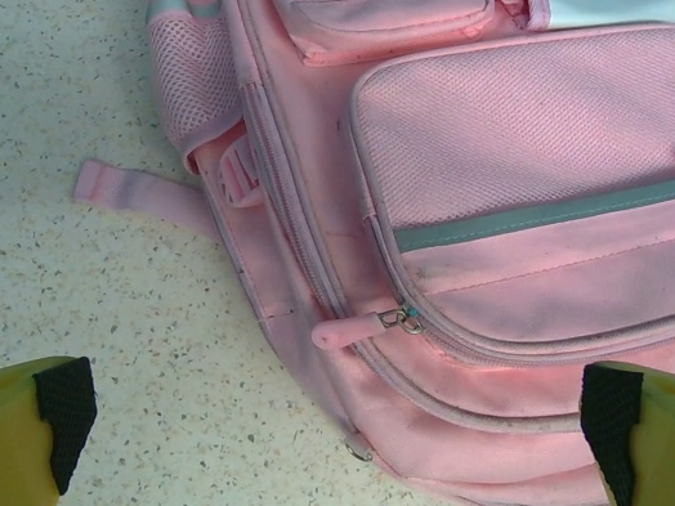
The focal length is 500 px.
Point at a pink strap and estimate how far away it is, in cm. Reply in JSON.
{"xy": [103, 186], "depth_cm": 29.5}
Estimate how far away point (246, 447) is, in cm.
27.3
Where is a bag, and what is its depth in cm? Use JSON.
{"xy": [450, 108], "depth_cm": 23.7}
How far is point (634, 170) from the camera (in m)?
0.233
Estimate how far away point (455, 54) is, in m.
0.247
